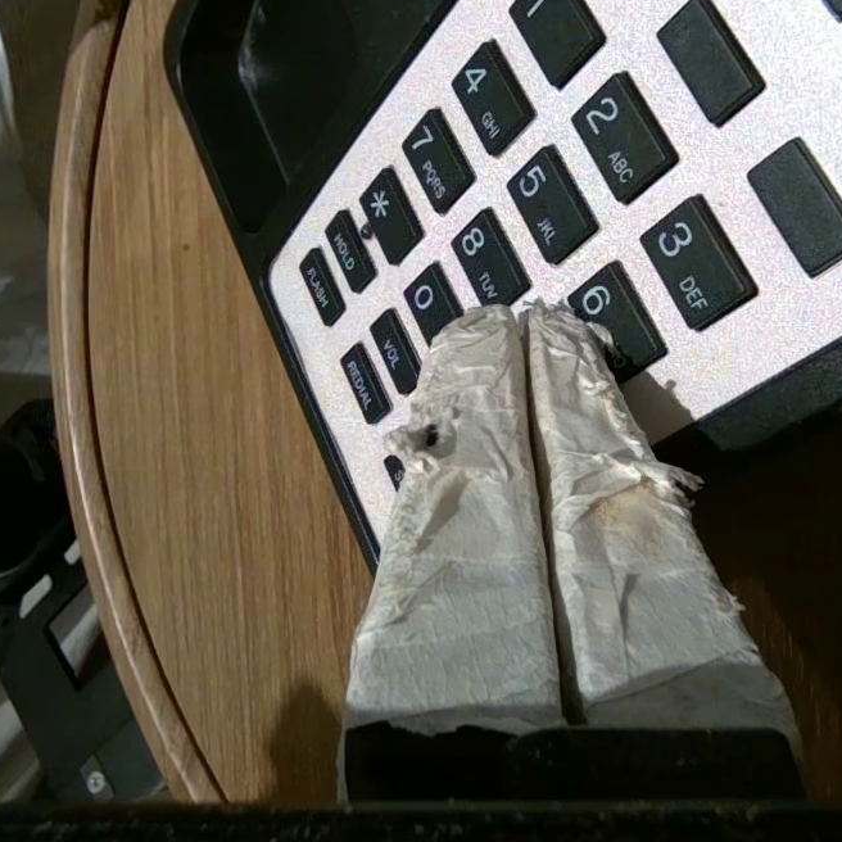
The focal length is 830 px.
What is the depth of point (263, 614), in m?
0.249
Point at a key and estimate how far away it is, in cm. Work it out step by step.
Pixel: (543, 191)
Edges: (528, 163), (574, 248)
Size in pixels = √((574 − 528)² + (248 − 163)²) = 97 px
Physical size ≈ 1.5 cm
Depth = focal length × physical size ÷ size in pixels = 830 × 1.5 ÷ 97 = 12.8 cm
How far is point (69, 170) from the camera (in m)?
0.297
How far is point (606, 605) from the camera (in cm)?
7.8
